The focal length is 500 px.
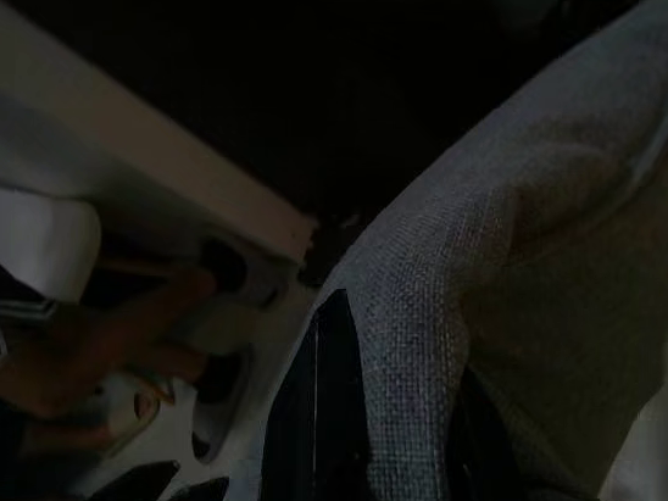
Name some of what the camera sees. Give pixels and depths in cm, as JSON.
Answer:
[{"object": "grey fabric", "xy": [533, 259], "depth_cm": 11.7}]

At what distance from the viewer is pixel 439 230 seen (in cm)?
9.9

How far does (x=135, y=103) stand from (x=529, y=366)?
38.51 inches

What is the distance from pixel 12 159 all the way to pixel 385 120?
2.394ft

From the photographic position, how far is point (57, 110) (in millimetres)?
851

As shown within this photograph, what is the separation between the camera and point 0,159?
0.961m

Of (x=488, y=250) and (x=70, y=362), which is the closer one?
(x=488, y=250)

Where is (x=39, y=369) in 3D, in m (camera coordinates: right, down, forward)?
(-0.501, 0.203, 0.835)

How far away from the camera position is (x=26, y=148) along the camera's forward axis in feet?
2.978

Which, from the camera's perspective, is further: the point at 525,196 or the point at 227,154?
the point at 227,154

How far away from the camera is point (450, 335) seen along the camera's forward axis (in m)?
0.078

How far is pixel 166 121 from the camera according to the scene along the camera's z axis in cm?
97.8

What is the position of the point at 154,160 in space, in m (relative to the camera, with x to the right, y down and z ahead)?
(-0.355, -0.178, 0.966)

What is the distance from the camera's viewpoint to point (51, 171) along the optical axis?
971 millimetres

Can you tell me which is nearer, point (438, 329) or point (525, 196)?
point (438, 329)

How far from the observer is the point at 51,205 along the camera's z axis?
991mm

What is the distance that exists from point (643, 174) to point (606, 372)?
6.2 centimetres

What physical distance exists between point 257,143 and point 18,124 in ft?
1.370
